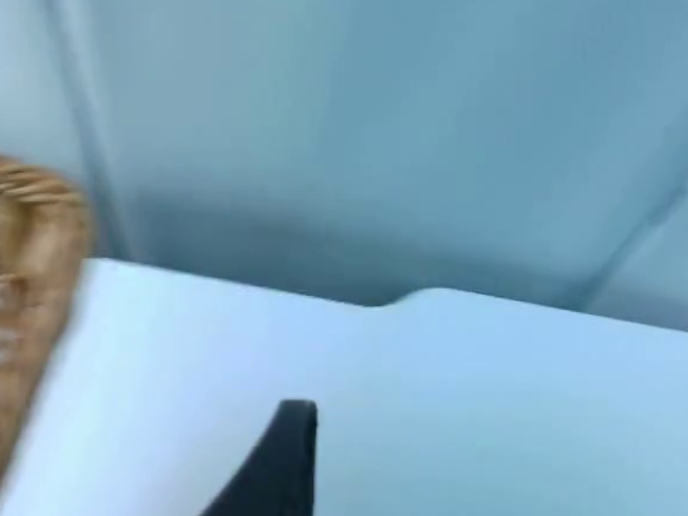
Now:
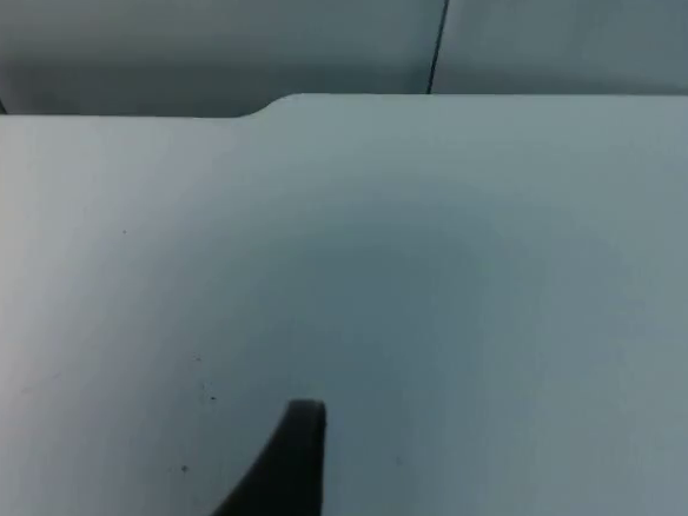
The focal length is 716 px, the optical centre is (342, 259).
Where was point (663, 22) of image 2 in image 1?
out of view
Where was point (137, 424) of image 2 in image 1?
out of view
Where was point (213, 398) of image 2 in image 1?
out of view
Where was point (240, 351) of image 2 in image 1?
out of view
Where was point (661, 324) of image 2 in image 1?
out of view
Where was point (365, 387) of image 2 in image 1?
out of view
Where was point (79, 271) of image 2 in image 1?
[185, 477]
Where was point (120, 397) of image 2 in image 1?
out of view
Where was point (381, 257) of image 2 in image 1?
out of view
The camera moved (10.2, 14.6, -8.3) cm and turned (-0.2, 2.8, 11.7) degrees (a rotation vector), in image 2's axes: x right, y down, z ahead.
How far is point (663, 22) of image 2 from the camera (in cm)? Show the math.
Same point in image 1: out of view, so can't triangulate
Depth ≈ 59.7 cm
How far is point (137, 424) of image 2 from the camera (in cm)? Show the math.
Same point in image 1: out of view, so can't triangulate
Depth ≈ 46.9 cm
